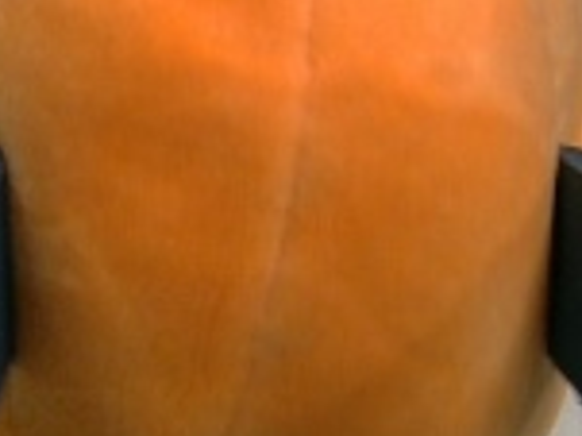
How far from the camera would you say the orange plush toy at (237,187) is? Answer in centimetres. About 7.5 centimetres.
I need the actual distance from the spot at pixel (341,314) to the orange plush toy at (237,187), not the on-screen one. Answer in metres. About 0.015 metres.
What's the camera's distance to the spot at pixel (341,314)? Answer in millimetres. About 78 millimetres.
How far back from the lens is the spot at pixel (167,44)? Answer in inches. About 2.9 inches.
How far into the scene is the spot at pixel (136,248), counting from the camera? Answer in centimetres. About 7.7 centimetres.
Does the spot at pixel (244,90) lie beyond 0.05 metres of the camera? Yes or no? Yes.
